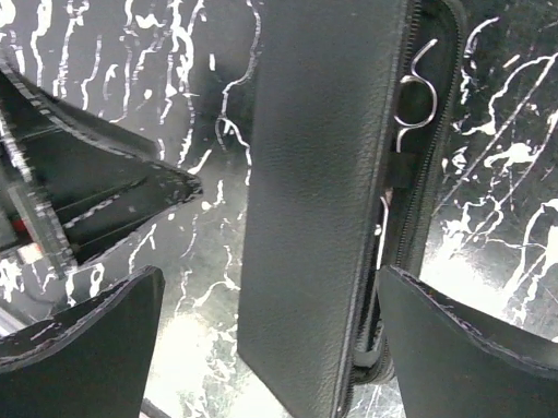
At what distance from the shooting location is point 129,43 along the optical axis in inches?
12.00

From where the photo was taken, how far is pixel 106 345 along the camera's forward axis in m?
0.099

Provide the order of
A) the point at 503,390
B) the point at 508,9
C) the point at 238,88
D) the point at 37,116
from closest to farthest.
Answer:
1. the point at 503,390
2. the point at 37,116
3. the point at 508,9
4. the point at 238,88

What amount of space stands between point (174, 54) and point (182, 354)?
227 mm

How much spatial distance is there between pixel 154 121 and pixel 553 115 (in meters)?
0.243

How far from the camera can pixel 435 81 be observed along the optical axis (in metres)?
0.217

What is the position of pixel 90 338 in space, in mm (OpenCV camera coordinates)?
(-41, 28, 90)

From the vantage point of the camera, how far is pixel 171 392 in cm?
35.5

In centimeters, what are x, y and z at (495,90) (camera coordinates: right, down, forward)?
(10.4, -5.7, 20.8)

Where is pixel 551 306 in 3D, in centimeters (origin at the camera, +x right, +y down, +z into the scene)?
(13.7, 4.9, 21.3)

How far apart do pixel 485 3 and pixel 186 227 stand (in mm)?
226

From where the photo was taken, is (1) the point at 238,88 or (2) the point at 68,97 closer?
(1) the point at 238,88

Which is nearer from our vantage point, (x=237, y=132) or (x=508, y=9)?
(x=508, y=9)

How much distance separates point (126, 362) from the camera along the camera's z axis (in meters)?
0.112

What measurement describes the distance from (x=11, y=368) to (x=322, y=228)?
166 millimetres

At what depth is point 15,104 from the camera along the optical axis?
157mm

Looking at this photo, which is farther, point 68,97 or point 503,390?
point 68,97

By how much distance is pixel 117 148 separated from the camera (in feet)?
0.629

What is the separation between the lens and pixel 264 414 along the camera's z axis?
313mm

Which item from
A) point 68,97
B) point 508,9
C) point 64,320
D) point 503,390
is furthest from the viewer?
point 68,97

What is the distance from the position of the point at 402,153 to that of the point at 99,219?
15.4 cm

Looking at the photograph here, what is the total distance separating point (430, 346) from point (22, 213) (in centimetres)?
15.6

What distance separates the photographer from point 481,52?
0.681 ft
